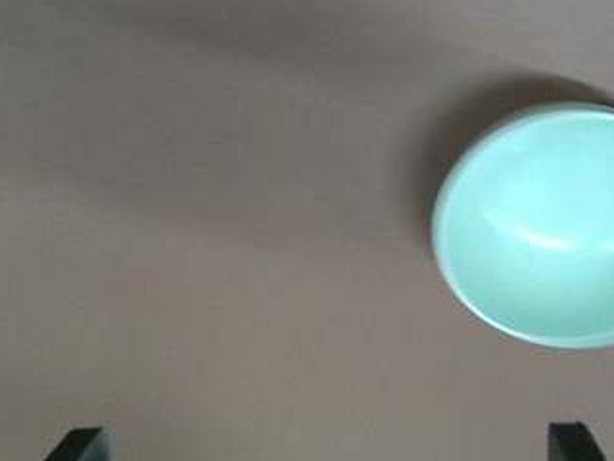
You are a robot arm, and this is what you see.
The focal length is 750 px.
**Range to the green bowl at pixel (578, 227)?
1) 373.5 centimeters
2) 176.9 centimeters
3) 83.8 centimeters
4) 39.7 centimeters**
4) 39.7 centimeters

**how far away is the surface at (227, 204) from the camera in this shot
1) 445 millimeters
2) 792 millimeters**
1) 445 millimeters

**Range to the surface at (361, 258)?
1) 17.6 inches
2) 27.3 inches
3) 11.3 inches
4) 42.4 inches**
1) 17.6 inches

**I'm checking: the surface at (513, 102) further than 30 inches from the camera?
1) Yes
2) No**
2) No

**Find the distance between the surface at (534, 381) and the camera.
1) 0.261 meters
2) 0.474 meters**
2) 0.474 meters

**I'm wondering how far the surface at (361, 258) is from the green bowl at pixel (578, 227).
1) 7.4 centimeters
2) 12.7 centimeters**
2) 12.7 centimeters

